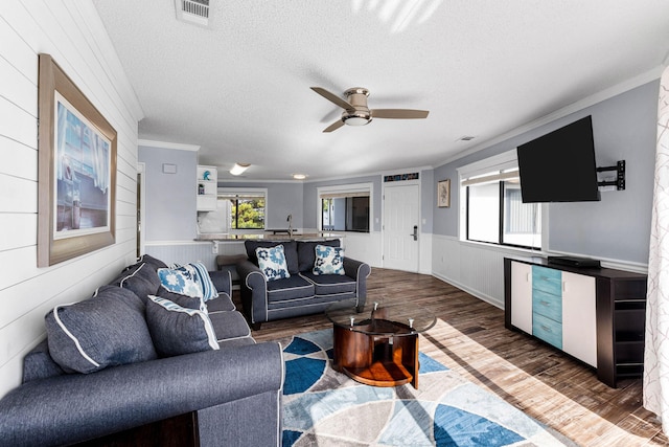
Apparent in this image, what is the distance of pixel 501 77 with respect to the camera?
7.98 feet

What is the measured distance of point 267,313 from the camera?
3.37 metres

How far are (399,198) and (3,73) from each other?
646 centimetres

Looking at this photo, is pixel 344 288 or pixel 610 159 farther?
pixel 344 288

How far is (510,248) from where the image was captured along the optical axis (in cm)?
400

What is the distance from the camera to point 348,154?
5.30 meters

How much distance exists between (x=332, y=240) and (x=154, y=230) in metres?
2.57

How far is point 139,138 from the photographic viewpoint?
4.15 meters

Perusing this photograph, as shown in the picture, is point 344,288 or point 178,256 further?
point 178,256

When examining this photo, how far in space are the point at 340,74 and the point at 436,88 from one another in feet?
2.93

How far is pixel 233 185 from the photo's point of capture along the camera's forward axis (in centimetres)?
841

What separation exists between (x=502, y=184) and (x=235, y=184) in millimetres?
6614

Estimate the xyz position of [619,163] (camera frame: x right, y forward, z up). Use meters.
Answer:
(2.45, 2.57, 0.51)

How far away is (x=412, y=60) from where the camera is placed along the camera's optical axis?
2154 mm

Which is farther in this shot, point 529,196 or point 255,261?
point 255,261

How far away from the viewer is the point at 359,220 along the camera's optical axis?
783 cm

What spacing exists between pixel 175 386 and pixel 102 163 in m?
1.60

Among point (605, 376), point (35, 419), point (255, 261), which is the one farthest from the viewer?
point (255, 261)

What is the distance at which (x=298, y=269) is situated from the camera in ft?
13.5

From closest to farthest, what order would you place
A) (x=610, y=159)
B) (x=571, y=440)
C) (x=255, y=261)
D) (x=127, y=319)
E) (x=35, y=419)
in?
(x=35, y=419)
(x=127, y=319)
(x=571, y=440)
(x=610, y=159)
(x=255, y=261)

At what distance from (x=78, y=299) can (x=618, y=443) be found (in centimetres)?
312

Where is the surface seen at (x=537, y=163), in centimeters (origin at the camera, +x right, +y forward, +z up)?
(210, 309, 61)

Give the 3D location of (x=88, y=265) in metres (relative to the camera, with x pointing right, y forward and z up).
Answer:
(-1.51, 1.84, -0.26)
